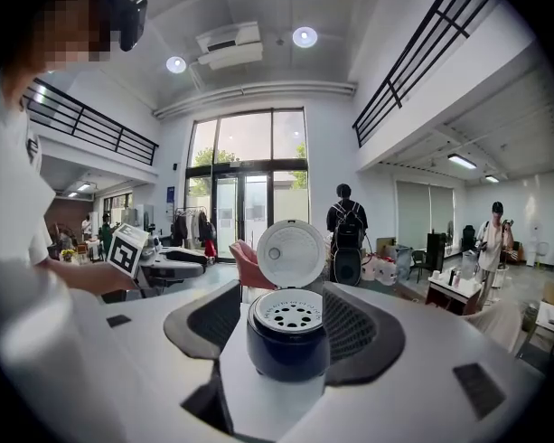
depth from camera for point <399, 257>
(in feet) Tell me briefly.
Looks like 7.8 ft.
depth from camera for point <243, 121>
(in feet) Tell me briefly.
Looks like 11.2 ft.
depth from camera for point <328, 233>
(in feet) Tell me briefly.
Looks like 10.0 ft.
